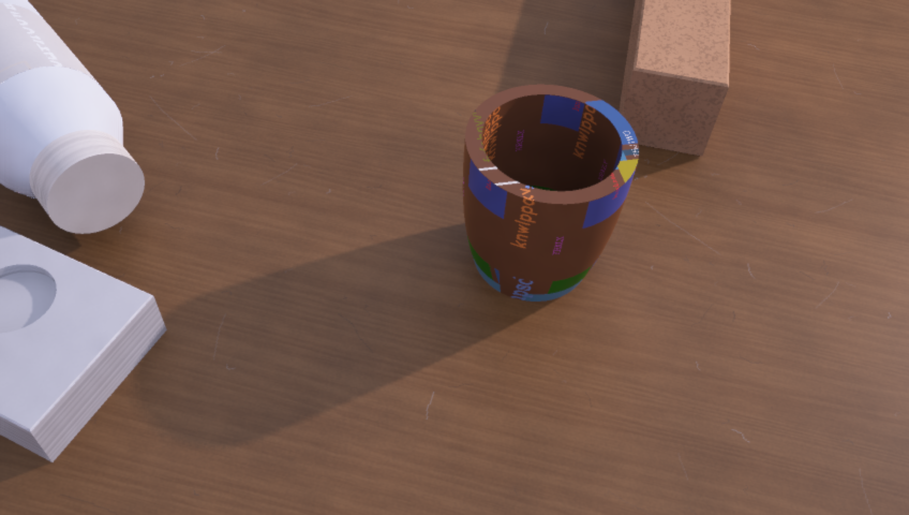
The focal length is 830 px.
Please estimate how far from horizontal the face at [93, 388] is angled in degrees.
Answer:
About 90 degrees.
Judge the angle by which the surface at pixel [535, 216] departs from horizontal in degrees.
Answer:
About 90 degrees.
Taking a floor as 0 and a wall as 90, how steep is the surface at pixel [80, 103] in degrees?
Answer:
About 39 degrees.
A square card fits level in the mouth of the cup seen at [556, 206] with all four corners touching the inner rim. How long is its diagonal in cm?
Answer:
About 4cm.
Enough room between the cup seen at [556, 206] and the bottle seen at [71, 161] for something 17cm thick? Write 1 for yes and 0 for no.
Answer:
0
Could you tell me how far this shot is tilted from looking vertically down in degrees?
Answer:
About 39 degrees.
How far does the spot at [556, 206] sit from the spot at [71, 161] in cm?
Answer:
About 14cm.
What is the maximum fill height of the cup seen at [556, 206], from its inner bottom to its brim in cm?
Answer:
About 5cm.
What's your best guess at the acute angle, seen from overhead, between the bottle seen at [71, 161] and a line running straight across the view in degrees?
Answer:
About 50 degrees.
